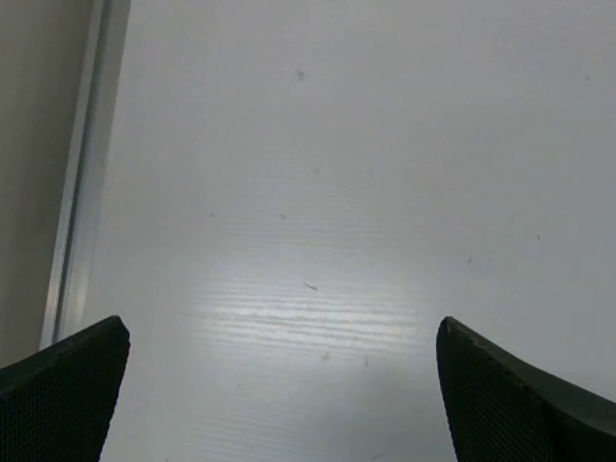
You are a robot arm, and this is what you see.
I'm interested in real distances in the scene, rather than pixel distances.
need distance pixel (x=68, y=19) to pixel (x=282, y=83)
Tell me briefly.
About 21.1 centimetres.
Report the depth value at pixel (x=251, y=315). Tell me briefly.
39.2 centimetres from the camera.
Camera distance of pixel (x=338, y=63)? Tell me briefly.
Close to 42.9 centimetres.
What's the camera's distance to pixel (x=492, y=27)? Tell me briefly.
Close to 42.0 centimetres.
What's the distance from my viewpoint to pixel (x=285, y=340)? Tell me briefly.
Its depth is about 38.5 centimetres.
Report the point-to-point distance between pixel (x=338, y=63) and pixel (x=233, y=209). Tell me briefly.
It comes to 14.2 centimetres.
How far away from the viewer does pixel (x=233, y=209) sit? Tell me briefly.
That's 41.2 centimetres.
Check whether the distance from the camera to pixel (x=68, y=19) is below 20 centimetres.
no
